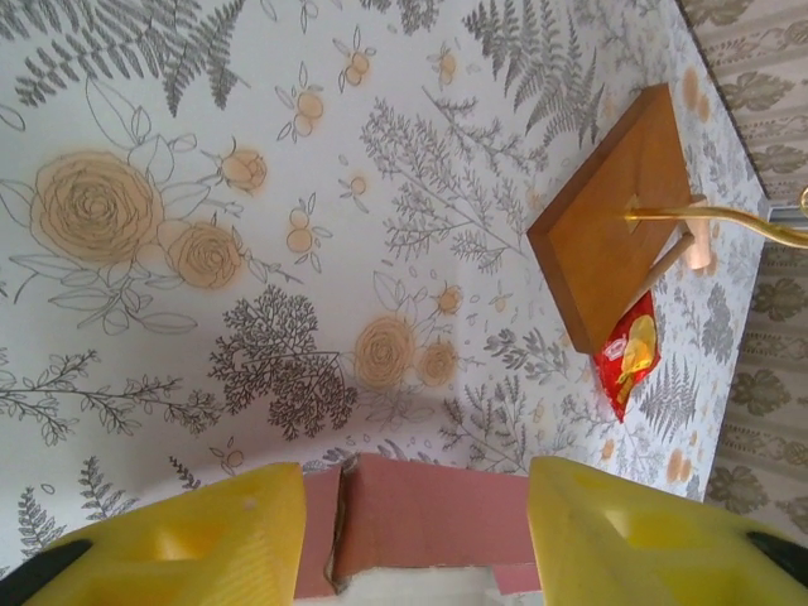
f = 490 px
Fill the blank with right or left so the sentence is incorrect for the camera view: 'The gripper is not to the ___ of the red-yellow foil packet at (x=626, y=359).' left
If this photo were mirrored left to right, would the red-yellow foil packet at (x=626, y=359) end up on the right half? no
